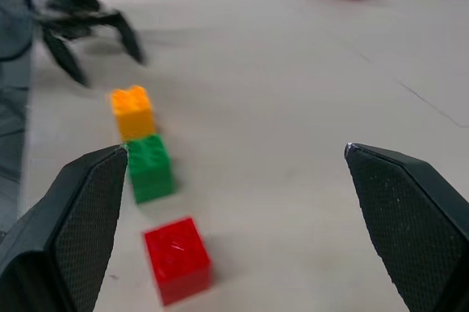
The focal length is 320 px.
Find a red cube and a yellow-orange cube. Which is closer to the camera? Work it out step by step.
Red cube: pixel (179, 257), depth ≈ 16.1 cm
Yellow-orange cube: pixel (132, 110), depth ≈ 24.8 cm
Comparison: 16.1 < 24.8
Closer to the camera: red cube
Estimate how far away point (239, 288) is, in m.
0.180
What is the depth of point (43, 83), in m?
0.341
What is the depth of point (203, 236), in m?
0.205
